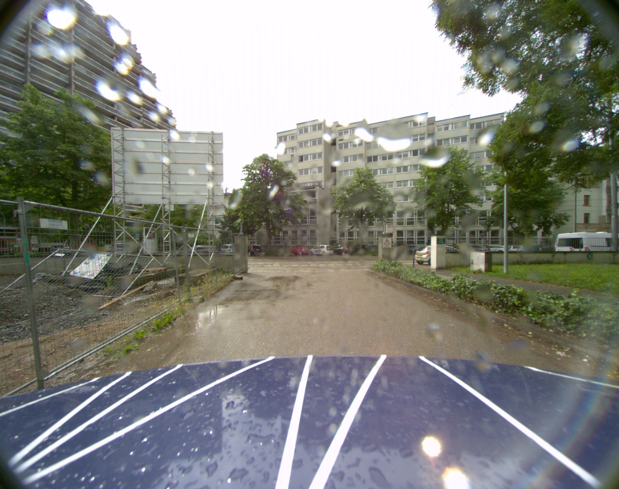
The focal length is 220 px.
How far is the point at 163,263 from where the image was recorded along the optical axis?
9926 mm

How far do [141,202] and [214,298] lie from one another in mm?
7098

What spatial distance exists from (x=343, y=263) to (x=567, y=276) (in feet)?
40.7

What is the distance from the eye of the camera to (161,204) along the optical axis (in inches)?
377

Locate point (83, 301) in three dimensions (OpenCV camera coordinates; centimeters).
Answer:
(-601, 145, 575)

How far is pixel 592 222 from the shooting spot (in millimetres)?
41648

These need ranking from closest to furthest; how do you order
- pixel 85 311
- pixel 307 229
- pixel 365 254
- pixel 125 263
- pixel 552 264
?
pixel 85 311
pixel 125 263
pixel 552 264
pixel 365 254
pixel 307 229

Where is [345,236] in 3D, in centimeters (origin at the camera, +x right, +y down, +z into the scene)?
(697, -209, 4386)

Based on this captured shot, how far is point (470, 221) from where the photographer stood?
1600 inches

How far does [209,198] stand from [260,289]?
546cm

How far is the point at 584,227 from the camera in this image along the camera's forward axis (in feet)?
137

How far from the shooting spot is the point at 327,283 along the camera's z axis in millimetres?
8594

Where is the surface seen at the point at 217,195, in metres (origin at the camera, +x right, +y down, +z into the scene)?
(-4.44, -2.43, 10.39)

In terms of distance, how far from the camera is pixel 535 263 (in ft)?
39.7

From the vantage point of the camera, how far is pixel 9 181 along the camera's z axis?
12221mm

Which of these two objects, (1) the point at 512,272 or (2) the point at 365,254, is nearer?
(1) the point at 512,272

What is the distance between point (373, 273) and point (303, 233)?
36038 millimetres

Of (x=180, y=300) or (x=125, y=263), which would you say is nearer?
(x=180, y=300)

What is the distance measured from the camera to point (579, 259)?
12364mm

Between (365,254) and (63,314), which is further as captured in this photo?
(365,254)

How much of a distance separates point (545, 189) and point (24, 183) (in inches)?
912

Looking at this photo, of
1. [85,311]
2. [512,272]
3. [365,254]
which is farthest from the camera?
[365,254]

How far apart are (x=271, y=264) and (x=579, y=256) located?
19.4 m
